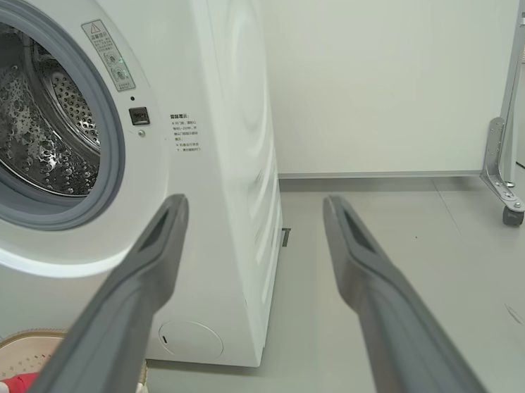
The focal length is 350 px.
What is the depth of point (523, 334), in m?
0.572
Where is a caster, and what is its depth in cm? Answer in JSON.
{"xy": [513, 217], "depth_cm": 80.6}
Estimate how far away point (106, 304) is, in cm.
6.6
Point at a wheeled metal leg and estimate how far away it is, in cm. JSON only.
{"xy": [491, 175], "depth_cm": 92.6}
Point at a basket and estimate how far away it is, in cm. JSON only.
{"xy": [18, 356], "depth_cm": 52.0}
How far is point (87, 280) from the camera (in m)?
0.505
